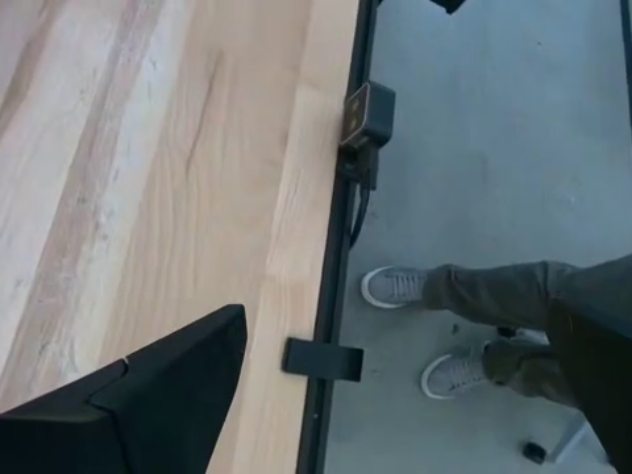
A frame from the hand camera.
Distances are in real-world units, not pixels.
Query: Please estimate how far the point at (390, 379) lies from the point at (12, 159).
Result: 114.4 cm
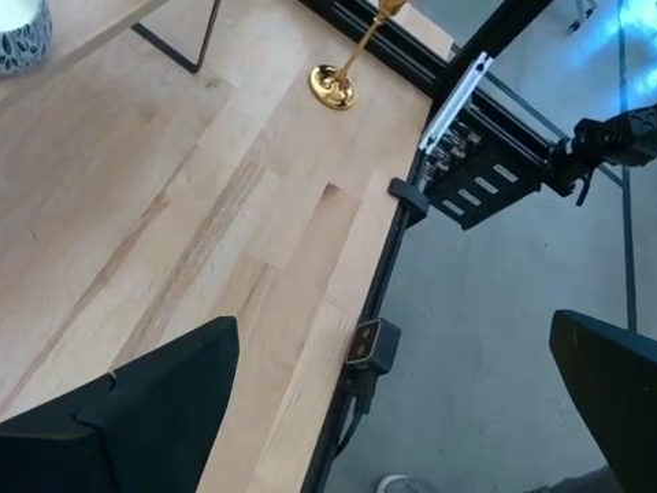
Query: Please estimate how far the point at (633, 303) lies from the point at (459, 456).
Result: 144.9 cm
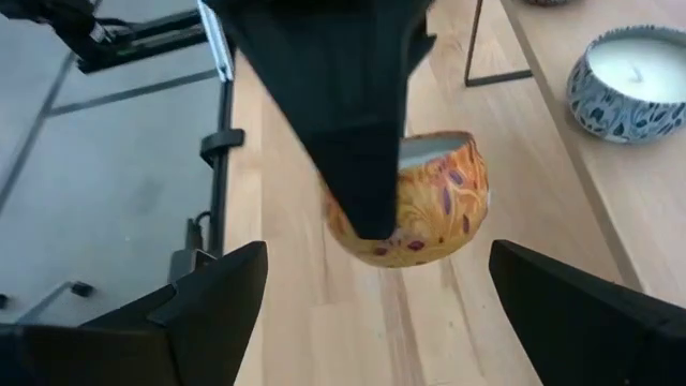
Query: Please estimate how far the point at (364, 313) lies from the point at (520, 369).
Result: 13.2 cm
